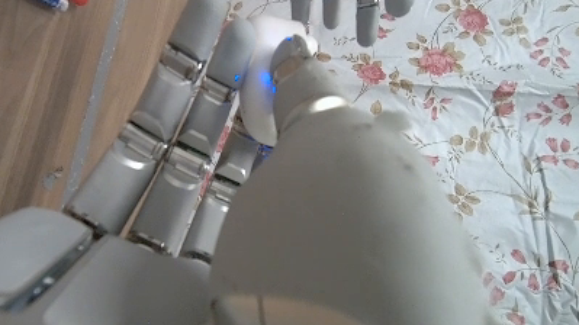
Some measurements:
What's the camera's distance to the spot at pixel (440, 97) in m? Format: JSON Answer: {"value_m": 0.647}
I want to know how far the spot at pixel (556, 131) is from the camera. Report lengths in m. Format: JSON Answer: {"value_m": 0.645}
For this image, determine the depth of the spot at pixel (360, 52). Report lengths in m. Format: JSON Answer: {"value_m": 0.664}
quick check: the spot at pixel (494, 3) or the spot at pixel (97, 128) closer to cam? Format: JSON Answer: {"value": "spot at pixel (97, 128)"}
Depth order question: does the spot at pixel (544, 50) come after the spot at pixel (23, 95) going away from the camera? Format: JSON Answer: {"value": true}
